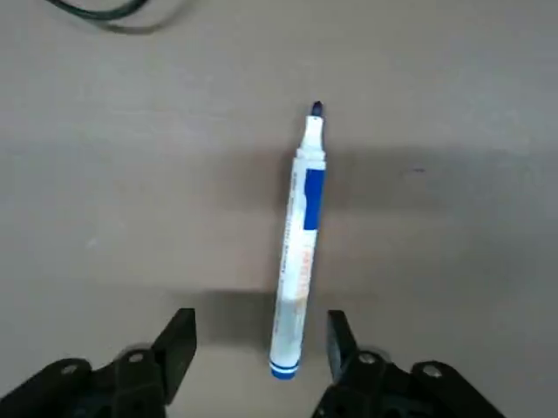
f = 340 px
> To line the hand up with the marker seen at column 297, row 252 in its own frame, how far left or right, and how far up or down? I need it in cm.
The alignment correction needed for the marker seen at column 297, row 252 in the tool frame is 1.6 cm to the right and 3.1 cm up.
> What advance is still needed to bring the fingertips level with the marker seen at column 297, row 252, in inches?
That'd be 0.3 in.
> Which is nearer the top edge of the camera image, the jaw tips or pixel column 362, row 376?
The jaw tips are nearer the top of the camera image than pixel column 362, row 376.
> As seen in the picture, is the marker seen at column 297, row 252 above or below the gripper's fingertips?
In the picture, the marker seen at column 297, row 252 is above the gripper's fingertips.
